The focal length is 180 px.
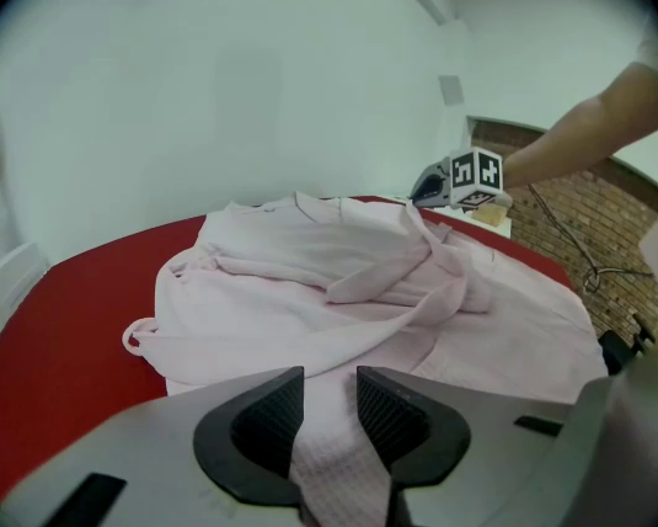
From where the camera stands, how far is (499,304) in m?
0.156

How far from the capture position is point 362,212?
43.4 centimetres

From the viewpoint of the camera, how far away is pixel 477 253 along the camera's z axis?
0.931 feet

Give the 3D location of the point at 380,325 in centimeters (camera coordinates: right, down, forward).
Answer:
(3.8, 4.6, 12.9)

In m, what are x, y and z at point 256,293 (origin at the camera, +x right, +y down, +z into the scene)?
(-0.064, 0.026, 0.154)

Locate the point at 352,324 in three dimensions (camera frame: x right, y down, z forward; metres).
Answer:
(0.017, 0.045, 0.132)

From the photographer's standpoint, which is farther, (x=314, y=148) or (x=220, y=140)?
(x=314, y=148)

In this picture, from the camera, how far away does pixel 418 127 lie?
3.003 feet

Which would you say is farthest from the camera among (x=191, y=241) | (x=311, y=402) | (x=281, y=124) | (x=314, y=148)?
(x=314, y=148)

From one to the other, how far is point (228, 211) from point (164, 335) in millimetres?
384

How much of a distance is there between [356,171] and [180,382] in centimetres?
85.4

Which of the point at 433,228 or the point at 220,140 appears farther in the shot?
the point at 220,140

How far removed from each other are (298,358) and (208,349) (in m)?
0.058

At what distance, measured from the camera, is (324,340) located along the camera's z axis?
117 mm

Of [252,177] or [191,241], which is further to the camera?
[252,177]

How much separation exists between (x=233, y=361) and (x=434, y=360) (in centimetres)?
13.0

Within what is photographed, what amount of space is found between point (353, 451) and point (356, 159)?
0.870m

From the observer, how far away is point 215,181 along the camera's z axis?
461 mm

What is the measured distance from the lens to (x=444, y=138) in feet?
3.534

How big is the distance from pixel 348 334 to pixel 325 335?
0.053ft

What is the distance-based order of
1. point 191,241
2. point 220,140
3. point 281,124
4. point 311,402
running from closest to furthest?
1. point 311,402
2. point 191,241
3. point 220,140
4. point 281,124

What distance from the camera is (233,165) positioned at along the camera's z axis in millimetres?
473

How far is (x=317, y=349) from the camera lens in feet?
0.362
